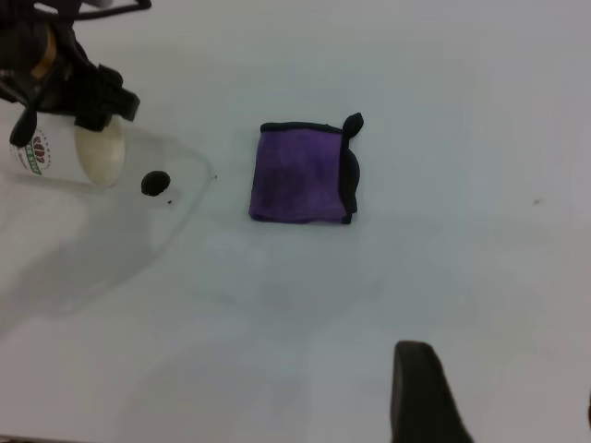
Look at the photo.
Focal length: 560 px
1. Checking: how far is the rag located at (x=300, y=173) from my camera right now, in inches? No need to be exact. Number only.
23
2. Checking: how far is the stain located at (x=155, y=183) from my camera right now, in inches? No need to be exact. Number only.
24
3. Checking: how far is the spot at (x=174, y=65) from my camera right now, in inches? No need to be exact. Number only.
28
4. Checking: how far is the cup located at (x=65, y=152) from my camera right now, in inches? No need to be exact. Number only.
23
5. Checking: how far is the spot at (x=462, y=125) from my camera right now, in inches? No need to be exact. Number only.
24
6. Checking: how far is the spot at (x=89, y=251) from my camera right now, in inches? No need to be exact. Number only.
23
